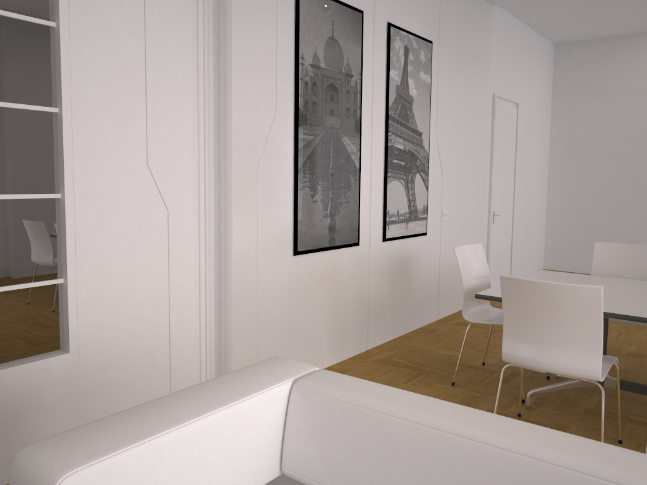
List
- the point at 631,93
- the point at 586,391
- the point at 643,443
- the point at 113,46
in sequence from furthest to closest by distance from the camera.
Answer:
the point at 631,93 > the point at 586,391 > the point at 643,443 > the point at 113,46

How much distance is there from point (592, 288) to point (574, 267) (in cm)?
667

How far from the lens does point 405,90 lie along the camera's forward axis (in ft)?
15.7

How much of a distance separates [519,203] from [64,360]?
6.55 meters

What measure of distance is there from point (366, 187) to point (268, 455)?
3135mm

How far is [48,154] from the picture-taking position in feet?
8.63

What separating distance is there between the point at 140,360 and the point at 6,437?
0.72 m

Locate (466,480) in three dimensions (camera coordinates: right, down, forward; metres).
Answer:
(0.30, 0.53, 1.19)

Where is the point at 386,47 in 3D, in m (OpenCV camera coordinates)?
(0.51, -1.48, 4.52)

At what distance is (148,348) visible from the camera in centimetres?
309

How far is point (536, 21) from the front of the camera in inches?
292

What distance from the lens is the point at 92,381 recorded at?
284 cm

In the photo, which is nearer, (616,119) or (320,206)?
(320,206)

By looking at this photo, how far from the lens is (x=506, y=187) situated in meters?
7.31

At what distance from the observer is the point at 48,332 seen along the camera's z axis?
2690 mm

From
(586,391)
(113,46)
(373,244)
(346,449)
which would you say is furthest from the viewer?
(373,244)

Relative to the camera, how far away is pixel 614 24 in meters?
7.49

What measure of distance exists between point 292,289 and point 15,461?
107 inches

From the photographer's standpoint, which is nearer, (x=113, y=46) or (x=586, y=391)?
(x=113, y=46)

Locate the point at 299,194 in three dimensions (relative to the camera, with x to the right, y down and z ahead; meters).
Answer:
(-0.16, -0.24, 3.75)

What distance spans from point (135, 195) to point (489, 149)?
4982 mm

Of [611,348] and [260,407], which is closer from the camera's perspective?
[260,407]

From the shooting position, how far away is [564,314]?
266 centimetres
